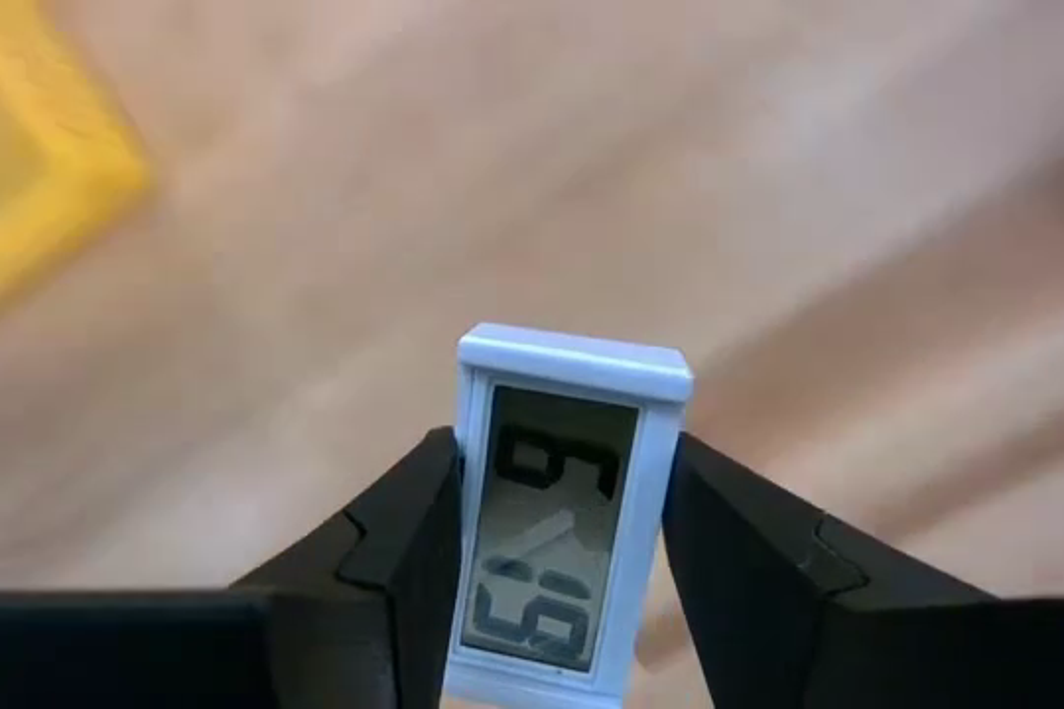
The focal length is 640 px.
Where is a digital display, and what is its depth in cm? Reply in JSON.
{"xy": [560, 436], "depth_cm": 9.6}
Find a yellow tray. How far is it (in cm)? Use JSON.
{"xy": [4, 164], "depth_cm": 19.7}
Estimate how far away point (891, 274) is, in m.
0.19
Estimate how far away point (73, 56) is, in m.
0.19
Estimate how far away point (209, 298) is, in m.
0.20
